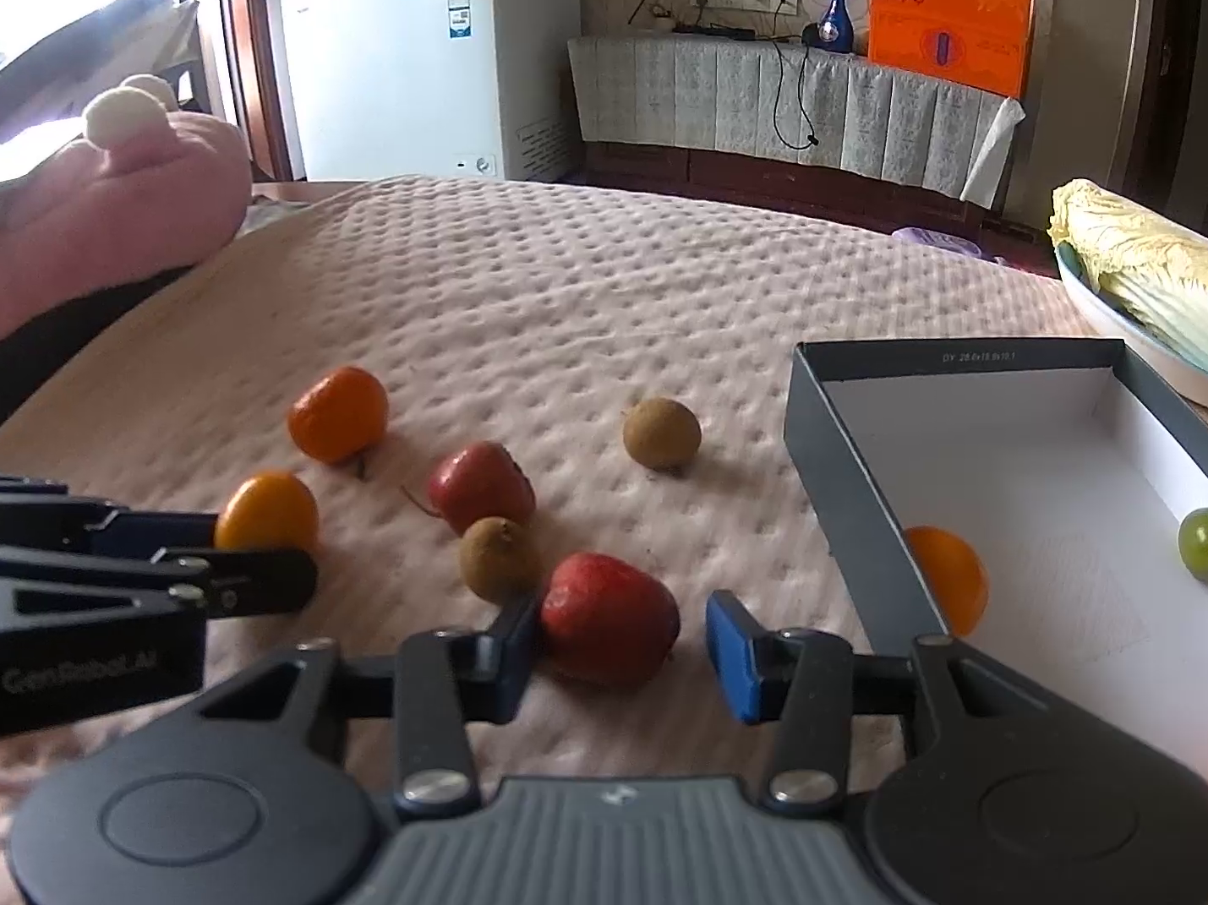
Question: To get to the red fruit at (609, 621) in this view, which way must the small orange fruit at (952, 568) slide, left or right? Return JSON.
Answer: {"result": "left"}

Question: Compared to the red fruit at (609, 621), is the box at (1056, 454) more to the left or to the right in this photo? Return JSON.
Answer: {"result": "right"}

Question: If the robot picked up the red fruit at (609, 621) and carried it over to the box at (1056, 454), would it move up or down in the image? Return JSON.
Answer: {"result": "up"}

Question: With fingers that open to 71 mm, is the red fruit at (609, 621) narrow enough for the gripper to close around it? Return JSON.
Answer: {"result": true}

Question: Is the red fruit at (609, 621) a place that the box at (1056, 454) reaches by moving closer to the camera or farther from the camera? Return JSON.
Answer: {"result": "closer"}

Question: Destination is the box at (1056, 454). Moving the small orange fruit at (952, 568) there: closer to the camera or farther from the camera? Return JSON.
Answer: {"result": "farther"}

